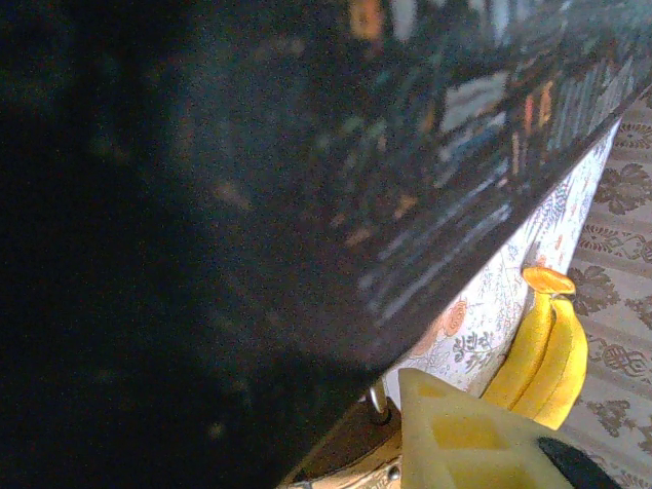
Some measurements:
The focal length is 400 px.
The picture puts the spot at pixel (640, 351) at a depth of 483 millimeters.
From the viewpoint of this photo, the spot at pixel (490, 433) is 63 millimeters away.
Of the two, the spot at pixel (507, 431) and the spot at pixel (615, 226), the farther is the spot at pixel (615, 226).
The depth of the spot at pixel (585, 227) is 540 millimeters.
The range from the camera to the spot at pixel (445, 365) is 282 millimeters.
